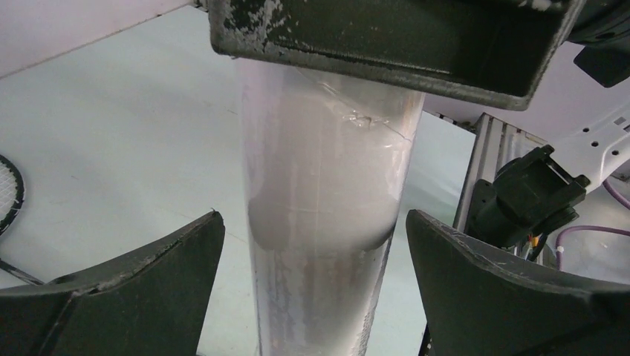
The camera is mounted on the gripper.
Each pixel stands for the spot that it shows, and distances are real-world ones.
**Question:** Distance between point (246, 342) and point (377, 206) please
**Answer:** Around 27.4 cm, point to point.

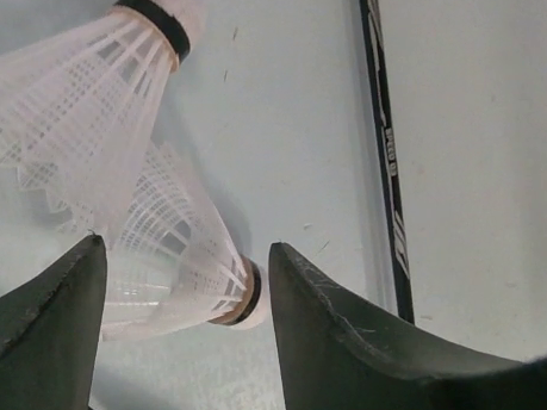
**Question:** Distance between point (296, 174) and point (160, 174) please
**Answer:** Around 5.6 cm, point to point.

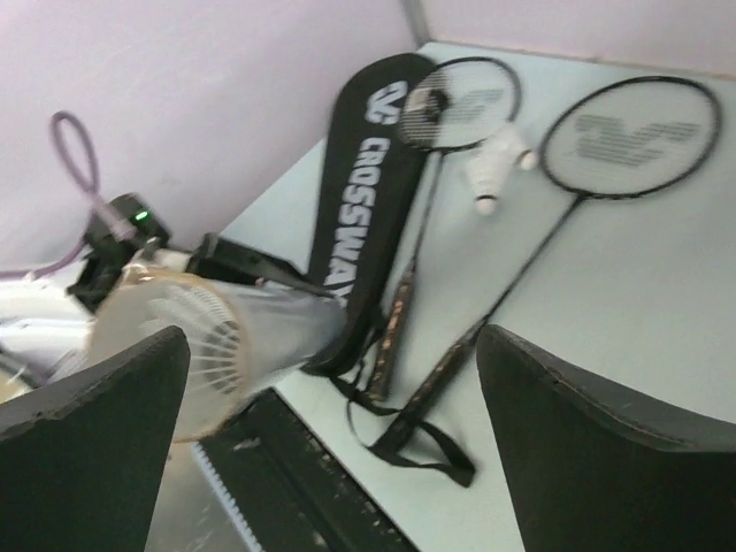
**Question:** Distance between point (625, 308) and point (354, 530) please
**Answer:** Around 36.9 cm, point to point.

